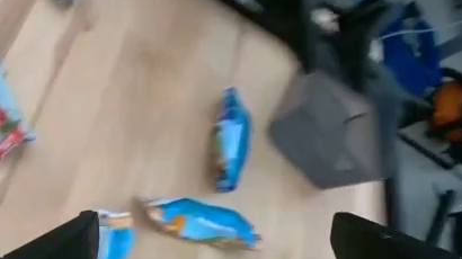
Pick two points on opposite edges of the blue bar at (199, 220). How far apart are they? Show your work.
True size: about 4.1 cm
Opposite edges: (194, 241), (204, 202)
Size in the image = sqrt((204 - 194)^2 + (241 - 202)^2) = 40 px
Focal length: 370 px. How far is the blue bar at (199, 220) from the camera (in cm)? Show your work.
Depth = focal length * true size / size in the image = 370 * 4.1 / 40 = 37.9 cm
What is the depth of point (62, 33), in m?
0.37
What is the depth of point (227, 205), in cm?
40.2
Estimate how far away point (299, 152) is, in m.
0.45
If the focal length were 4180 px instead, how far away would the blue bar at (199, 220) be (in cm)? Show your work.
Depth = focal length * true size / size in the image = 4180 * 4.1 / 40 = 428.4 cm
